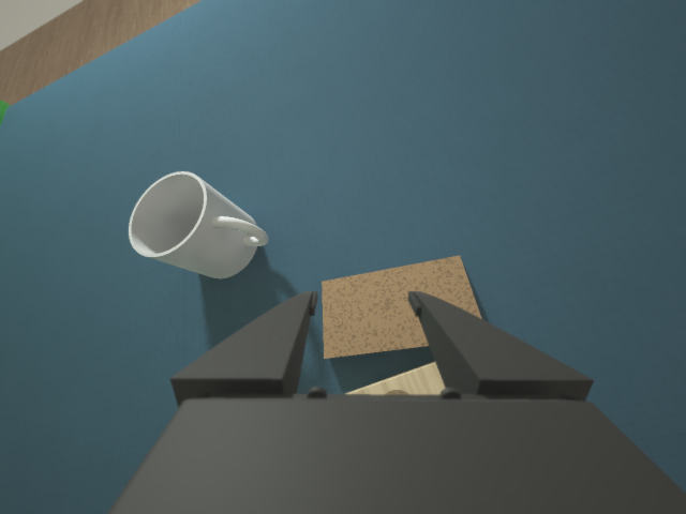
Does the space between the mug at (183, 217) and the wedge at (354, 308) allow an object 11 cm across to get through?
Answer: no
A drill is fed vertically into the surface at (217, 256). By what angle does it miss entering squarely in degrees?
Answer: 90
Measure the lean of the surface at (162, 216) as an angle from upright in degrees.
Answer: 0
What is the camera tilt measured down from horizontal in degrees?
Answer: 66
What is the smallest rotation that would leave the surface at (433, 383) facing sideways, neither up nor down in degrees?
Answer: 90
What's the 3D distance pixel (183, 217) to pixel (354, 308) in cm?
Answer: 22
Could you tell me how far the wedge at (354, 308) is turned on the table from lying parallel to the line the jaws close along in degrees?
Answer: 7
